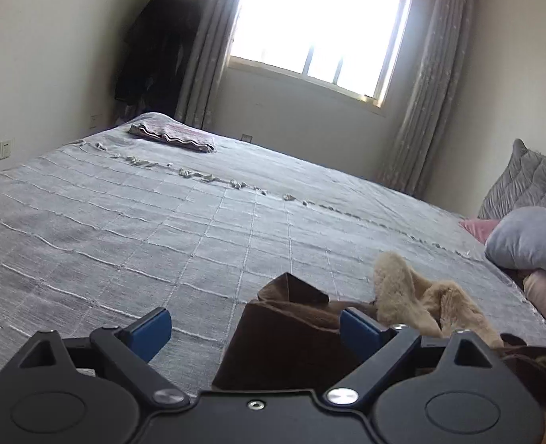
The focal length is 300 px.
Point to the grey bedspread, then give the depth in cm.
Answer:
[141, 227], 41.9 cm

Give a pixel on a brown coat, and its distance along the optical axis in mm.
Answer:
(285, 339), 243 mm

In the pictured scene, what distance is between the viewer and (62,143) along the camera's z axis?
55.39 inches

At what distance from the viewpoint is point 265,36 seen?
2174 millimetres

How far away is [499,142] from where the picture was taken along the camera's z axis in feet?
5.37

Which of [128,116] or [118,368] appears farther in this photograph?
[128,116]

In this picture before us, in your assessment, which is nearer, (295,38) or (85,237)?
(85,237)

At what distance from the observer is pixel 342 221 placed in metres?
0.75

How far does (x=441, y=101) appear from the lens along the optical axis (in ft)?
7.01

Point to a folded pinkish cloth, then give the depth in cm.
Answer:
(173, 136), 98.2 cm

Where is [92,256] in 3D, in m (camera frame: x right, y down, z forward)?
(-0.222, 0.040, 0.315)

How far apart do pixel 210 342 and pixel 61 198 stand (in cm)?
36.8

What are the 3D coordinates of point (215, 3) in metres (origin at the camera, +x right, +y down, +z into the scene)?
(-0.404, -1.698, 1.797)

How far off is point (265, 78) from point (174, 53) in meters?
0.76

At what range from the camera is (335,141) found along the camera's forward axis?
242.0cm

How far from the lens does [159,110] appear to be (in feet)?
6.63

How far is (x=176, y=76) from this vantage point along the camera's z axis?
76.69 inches

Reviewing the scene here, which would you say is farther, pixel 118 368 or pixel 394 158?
pixel 394 158

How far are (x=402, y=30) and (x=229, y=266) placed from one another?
275.1 centimetres

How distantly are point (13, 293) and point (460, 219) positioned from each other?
6.066 ft

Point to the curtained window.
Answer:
(321, 32)
